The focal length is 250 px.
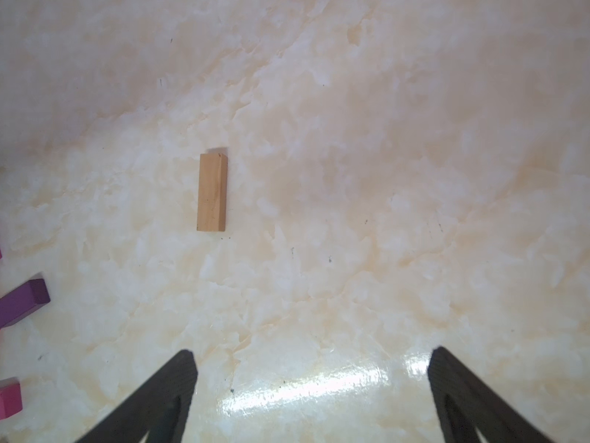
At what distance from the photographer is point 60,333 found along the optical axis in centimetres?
30.0

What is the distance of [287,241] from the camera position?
0.827 ft

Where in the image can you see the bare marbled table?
(454, 192)

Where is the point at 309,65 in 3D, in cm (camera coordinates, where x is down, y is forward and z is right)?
(-15.3, 26.0, 1.6)

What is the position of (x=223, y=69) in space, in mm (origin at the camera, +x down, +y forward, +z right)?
(-158, 282, -79)

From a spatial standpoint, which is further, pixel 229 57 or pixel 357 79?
pixel 229 57

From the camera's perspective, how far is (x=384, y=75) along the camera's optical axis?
24.2 cm

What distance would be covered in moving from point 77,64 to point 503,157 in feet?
1.614

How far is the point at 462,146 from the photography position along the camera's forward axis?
22.3 centimetres

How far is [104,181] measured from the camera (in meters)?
0.304

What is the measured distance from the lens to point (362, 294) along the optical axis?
0.232 meters

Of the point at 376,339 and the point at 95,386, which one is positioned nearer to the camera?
the point at 376,339

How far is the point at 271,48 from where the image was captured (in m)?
0.271

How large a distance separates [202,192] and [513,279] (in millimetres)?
300

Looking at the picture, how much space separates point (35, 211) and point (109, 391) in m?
0.221

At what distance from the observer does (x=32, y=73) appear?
0.340m

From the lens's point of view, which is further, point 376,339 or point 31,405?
point 31,405

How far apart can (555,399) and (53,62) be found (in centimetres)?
63.5
